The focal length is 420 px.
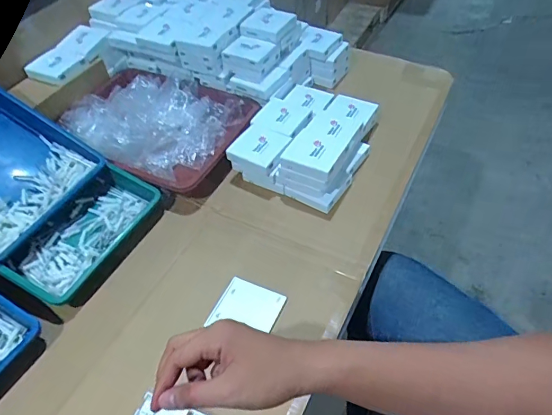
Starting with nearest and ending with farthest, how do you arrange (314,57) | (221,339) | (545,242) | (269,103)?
(221,339) < (269,103) < (314,57) < (545,242)

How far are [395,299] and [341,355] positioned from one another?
0.273m

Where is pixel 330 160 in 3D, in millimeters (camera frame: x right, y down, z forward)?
(83, -72, 644)

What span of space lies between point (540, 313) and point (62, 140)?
144.0 centimetres

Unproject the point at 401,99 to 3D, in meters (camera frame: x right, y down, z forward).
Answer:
(0.276, -0.237, 0.927)

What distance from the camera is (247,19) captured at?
81.3cm

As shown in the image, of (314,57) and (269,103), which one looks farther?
(314,57)

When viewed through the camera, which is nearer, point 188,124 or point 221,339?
point 221,339

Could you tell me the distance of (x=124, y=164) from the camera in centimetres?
72.3

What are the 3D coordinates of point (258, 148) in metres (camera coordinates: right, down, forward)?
(-0.029, -0.099, 0.709)

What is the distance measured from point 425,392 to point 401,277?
0.299 meters

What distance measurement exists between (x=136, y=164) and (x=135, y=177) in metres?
0.051

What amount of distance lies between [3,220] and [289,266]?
435 mm

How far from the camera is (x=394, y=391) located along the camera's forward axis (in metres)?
0.370

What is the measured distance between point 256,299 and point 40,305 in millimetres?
300

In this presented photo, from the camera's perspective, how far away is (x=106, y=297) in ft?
2.021

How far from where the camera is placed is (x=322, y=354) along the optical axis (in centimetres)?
37.0

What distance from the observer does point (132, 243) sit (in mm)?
688

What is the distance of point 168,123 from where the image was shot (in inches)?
30.86

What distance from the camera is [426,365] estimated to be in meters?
0.368

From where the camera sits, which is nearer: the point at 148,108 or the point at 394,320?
the point at 394,320

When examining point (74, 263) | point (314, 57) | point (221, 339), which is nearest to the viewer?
point (221, 339)

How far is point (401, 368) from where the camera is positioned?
1.206 feet
